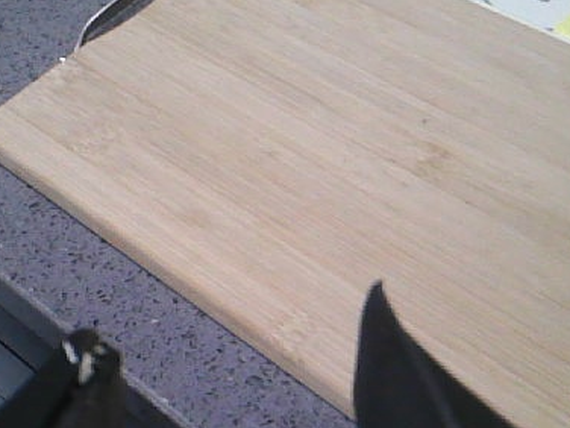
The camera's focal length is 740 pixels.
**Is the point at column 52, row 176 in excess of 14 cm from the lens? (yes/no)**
yes

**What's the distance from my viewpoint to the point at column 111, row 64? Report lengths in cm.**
approximately 38.1 cm

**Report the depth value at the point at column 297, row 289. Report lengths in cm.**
approximately 31.3 cm

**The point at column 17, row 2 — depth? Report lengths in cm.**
approximately 43.1 cm

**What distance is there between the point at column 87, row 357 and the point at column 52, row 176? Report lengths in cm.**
approximately 25.6 cm

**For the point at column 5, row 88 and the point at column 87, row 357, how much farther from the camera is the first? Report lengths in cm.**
approximately 29.0 cm

